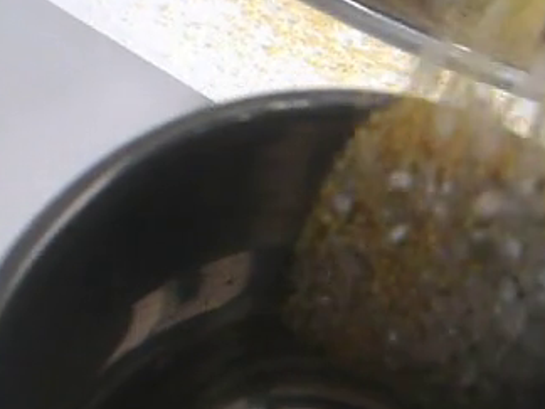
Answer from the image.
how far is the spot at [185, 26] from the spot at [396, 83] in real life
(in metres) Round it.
It comes to 0.13 m.
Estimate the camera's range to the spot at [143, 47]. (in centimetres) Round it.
It's 48 cm away.
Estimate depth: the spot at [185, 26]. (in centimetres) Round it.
40 cm or so.
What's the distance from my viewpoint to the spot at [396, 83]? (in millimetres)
Maybe 324 mm.
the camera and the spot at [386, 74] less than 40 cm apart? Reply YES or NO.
YES.
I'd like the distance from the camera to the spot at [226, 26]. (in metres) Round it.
It's about 0.37 m away.
